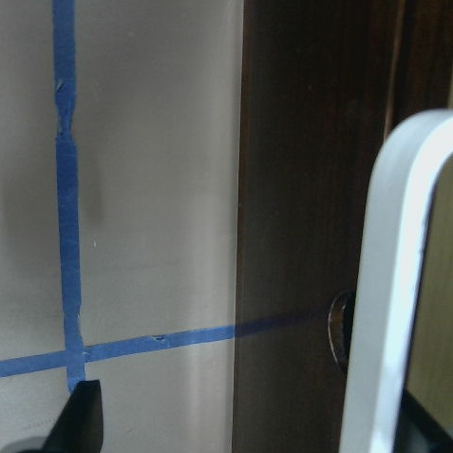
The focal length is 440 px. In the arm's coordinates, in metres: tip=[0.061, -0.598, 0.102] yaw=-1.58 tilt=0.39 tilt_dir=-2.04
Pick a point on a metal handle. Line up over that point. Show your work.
Metal handle: pixel (395, 286)
Spot straight below the gripper: (155, 281)
Gap right in the image ≈ 0.032 m
Gap up in the image ≈ 0.050 m
Image right, in the arm's axes = (cos(yaw), sin(yaw)) = (cos(-1.58), sin(-1.58)) = (-0.009, -1.000)
Image up, in the arm's axes = (-sin(yaw), cos(yaw)) = (1.000, -0.009)
Move = gap right × image right + gap up × image up = 0.032 × (-0.009, -1.000) + 0.050 × (1.000, -0.009) = (0.050, -0.032) m
Target = tip + move = (0.061, -0.598) + (0.050, -0.032) = (0.111, -0.630) m
Length of the move = √(0.050² + (-0.032)²) = 0.059 m
Already lined up (within 0.02 m)? 0.059 ≥ 0.02, so no
